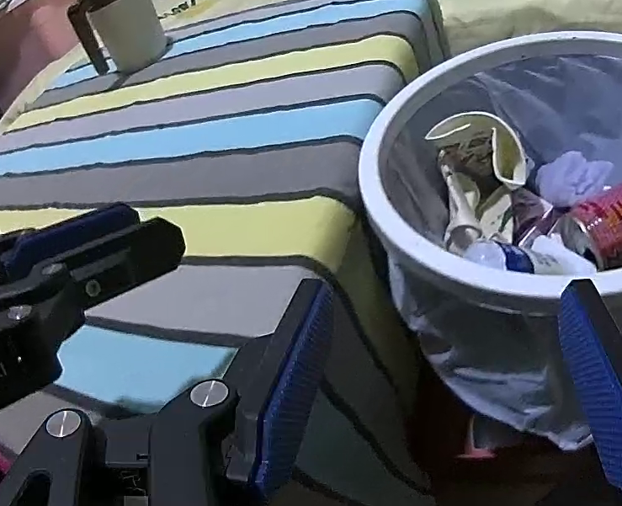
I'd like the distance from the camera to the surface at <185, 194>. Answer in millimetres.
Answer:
358 millimetres
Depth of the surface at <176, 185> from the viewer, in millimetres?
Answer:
370 millimetres
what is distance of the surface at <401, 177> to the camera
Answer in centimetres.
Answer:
32.4 centimetres
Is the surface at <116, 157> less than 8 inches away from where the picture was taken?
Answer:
nope
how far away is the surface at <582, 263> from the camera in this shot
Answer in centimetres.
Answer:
27.3 centimetres
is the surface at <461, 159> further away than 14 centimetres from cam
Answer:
yep
